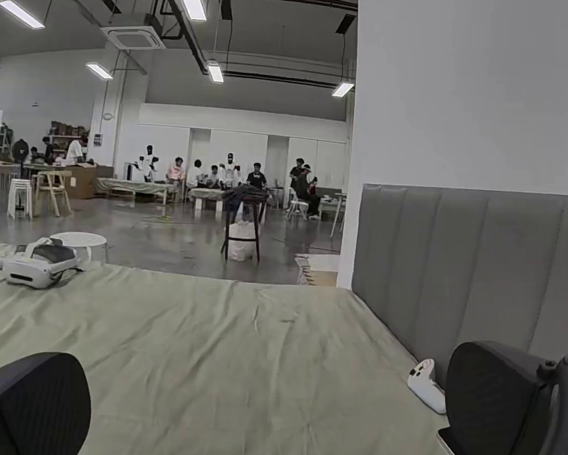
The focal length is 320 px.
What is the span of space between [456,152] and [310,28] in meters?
7.97

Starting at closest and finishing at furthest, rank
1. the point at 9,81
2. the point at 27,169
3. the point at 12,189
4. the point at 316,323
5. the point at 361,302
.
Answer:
1. the point at 316,323
2. the point at 361,302
3. the point at 12,189
4. the point at 27,169
5. the point at 9,81

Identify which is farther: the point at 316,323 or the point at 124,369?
the point at 316,323

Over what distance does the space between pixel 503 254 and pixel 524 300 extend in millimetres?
85

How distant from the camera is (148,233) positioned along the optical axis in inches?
159.14

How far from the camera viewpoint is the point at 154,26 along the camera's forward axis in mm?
4542

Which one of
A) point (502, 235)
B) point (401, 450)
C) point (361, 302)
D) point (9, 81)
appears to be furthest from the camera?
point (9, 81)

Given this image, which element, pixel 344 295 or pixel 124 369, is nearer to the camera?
pixel 124 369

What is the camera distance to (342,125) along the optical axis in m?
7.17

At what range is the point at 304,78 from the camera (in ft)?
23.93

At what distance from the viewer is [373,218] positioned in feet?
3.23

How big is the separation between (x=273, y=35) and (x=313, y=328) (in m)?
8.14

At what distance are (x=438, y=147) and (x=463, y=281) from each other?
0.35m

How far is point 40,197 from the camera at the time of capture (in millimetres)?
4153

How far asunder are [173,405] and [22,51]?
34.253 ft

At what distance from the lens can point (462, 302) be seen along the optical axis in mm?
513

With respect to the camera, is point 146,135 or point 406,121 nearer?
point 406,121

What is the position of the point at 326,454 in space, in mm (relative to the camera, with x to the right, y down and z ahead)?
(62, 314, 374)

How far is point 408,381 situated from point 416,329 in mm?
141

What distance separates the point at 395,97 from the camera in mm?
990

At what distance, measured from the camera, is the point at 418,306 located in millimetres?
661

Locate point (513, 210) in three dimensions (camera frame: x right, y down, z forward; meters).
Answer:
(0.352, -0.016, 0.413)

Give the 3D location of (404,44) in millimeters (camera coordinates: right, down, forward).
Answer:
(407, -590, 894)
